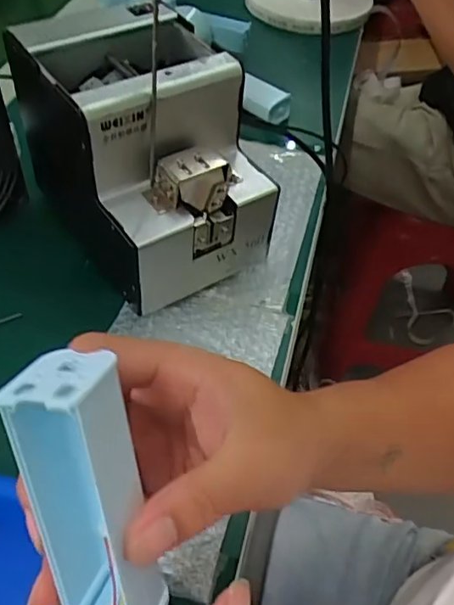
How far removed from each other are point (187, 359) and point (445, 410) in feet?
0.62

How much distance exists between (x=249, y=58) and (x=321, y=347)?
654mm

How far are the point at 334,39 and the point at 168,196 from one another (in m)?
0.53

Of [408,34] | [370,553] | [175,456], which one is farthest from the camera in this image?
[408,34]

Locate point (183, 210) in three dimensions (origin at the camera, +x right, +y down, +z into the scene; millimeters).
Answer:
(-30, -64, 403)

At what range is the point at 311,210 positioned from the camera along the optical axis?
531 millimetres

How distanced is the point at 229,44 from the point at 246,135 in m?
0.18

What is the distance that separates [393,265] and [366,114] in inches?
11.75

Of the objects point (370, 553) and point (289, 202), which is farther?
point (289, 202)

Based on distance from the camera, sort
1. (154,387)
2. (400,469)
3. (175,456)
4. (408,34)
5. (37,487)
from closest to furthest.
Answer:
1. (37,487)
2. (154,387)
3. (175,456)
4. (400,469)
5. (408,34)

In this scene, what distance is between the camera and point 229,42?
2.292ft

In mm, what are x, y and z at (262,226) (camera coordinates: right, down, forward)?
(28, -59, 443)

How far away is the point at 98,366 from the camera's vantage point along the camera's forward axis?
6.60 inches

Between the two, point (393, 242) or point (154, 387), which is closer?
point (154, 387)

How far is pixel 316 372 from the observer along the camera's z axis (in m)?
1.24

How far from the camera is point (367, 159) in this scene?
0.91 m

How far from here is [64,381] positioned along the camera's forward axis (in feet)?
0.53

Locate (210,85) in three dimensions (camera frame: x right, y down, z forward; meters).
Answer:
(-0.012, -0.149, 0.398)

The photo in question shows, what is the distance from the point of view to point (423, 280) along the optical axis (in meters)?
1.48

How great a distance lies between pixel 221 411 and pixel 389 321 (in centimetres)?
125.7

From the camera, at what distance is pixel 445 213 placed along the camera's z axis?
3.068 feet

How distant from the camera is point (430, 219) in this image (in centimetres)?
96.6
